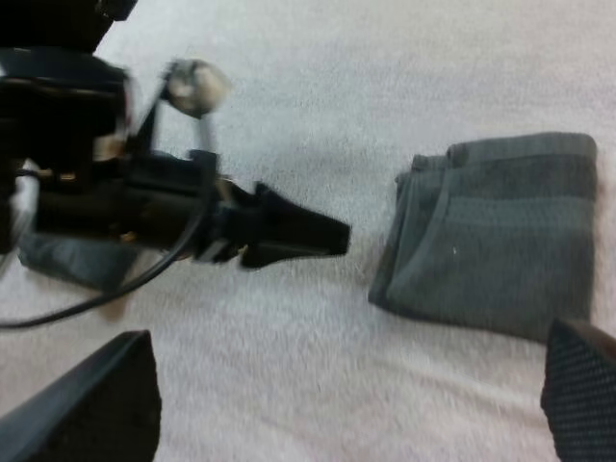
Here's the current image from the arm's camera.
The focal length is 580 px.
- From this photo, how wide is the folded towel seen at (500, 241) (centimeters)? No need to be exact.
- 16 cm wide.
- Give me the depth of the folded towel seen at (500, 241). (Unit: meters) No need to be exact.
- About 0.47 m.
